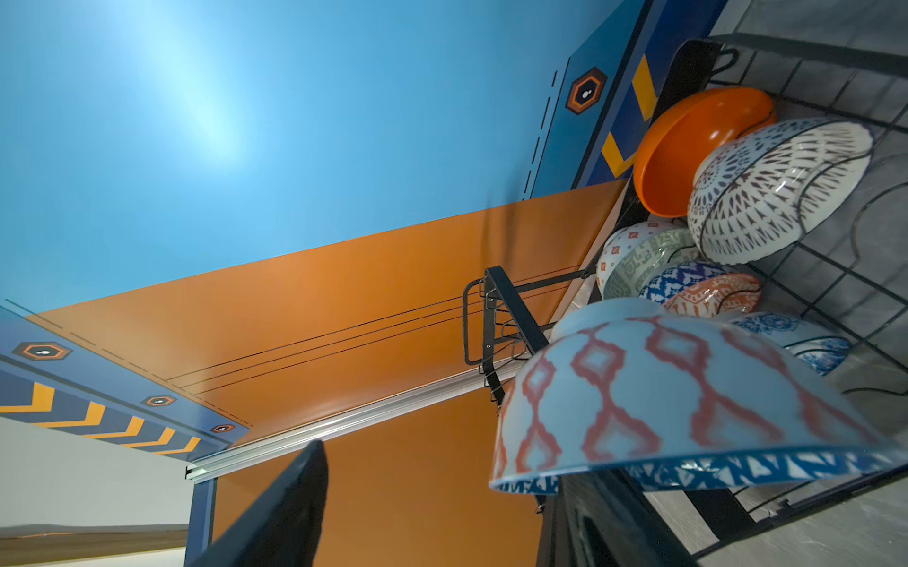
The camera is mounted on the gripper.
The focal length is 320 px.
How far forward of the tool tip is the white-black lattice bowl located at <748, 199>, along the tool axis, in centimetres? The forward offset of the white-black lattice bowl located at <748, 199> from the gripper's fingertips along the gripper's pointing direction is 22.1 cm.
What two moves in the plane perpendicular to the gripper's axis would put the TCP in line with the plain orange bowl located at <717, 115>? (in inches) To line the gripper up with the plain orange bowl located at <717, 115> in its own frame, it should move 9.2 in right and 3.1 in up.
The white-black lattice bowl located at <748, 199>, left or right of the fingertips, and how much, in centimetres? The lateral shift required before the jaws line up with the white-black lattice bowl located at <748, 199> is 28.0 cm right.
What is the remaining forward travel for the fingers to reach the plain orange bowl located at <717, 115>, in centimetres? Along the tool axis, the plain orange bowl located at <717, 115> sits beyond the tool tip by 23.1 cm.
